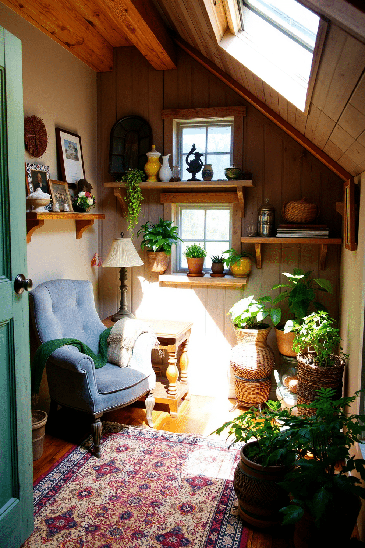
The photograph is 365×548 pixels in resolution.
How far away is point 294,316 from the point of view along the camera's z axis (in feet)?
11.0

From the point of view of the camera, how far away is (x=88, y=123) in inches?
141

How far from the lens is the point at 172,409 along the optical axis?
10.4ft

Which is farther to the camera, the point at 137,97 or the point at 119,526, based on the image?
the point at 137,97

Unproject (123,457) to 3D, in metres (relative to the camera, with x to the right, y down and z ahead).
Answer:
(-0.36, 1.11, 2.57)

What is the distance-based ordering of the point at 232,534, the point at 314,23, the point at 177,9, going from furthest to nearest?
the point at 177,9 → the point at 232,534 → the point at 314,23

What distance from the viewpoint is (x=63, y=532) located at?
76.5 inches

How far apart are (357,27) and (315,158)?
7.75 ft

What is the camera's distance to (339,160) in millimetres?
2363

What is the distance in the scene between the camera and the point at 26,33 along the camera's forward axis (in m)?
2.72

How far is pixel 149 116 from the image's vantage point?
3584 mm

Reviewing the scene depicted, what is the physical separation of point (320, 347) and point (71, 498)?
1.62 meters

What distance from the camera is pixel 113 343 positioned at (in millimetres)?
3037

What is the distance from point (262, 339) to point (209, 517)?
137 cm

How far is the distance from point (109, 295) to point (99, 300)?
0.32 feet

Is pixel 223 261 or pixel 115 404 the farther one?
pixel 223 261

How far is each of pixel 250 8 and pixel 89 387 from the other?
2208 mm

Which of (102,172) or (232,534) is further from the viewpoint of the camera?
(102,172)

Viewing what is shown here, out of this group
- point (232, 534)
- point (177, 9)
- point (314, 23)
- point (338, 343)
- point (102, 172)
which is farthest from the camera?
point (102, 172)

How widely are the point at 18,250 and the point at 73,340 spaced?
41.6 inches

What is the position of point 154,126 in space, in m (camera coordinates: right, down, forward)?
(-0.23, -1.24, 3.58)

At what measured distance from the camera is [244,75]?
2.67m

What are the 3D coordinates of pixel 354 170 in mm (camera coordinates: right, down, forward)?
(905, -544, 2246)
